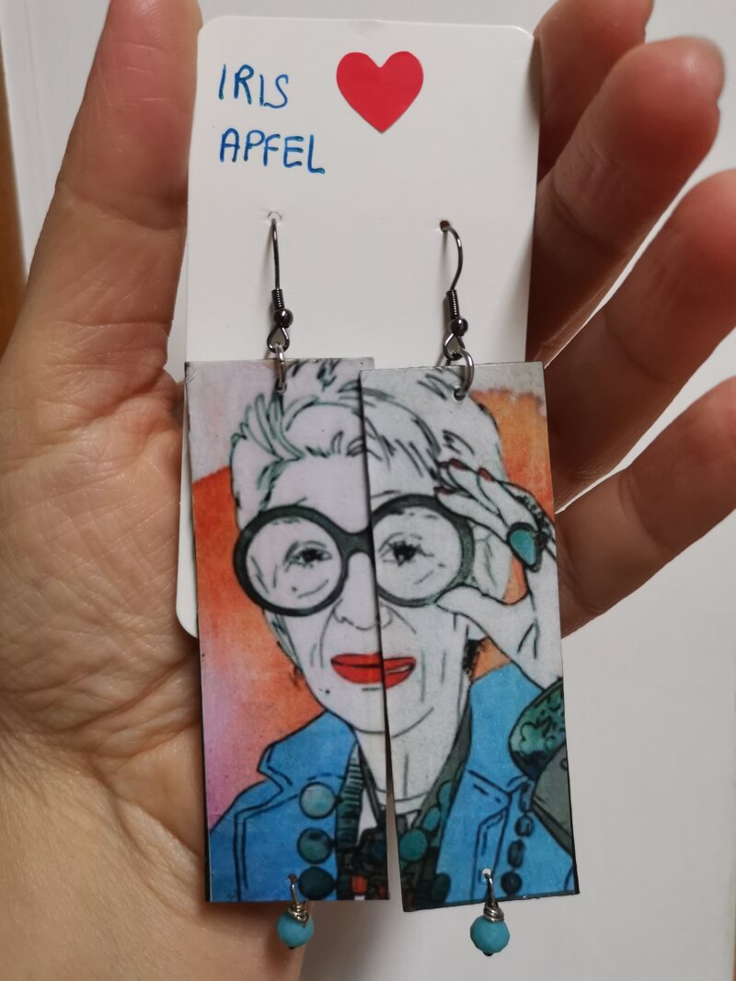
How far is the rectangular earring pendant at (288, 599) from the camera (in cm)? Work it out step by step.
Edge pixels: (263, 361), (284, 902)
True size ≈ 7.9 cm
Size in pixels = √((284 - 263)² + (902 - 361)²) = 541 px
Focal length ≈ 760 px
Distance = focal length · true size / size in pixels = 760 · 7.9 / 541 = 11.1 cm
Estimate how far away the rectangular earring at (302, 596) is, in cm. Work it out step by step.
Edge pixels: (292, 362), (312, 901)
True size ≈ 7.9 cm
Size in pixels = √((312 - 292)² + (901 - 362)²) = 539 px
Distance = focal length · true size / size in pixels = 760 · 7.9 / 539 = 11.1 cm
